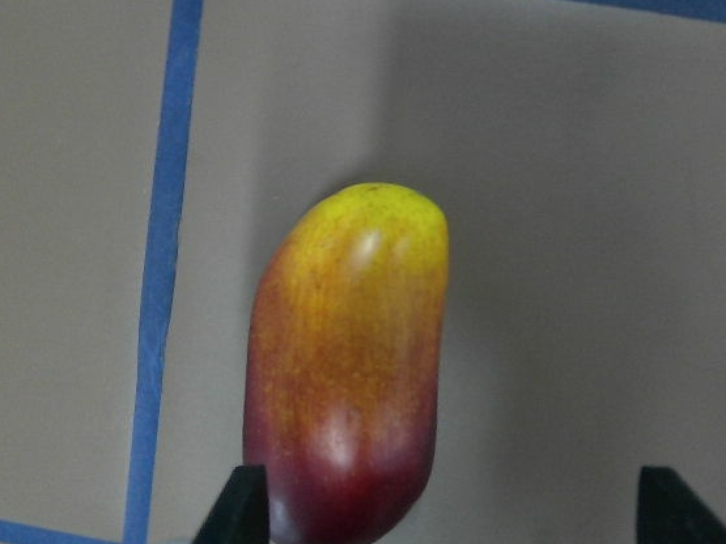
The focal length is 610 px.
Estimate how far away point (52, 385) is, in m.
0.23
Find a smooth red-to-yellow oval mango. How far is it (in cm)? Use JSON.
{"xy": [348, 378], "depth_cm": 17.1}
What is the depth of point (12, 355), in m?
0.23
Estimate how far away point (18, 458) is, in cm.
23.2
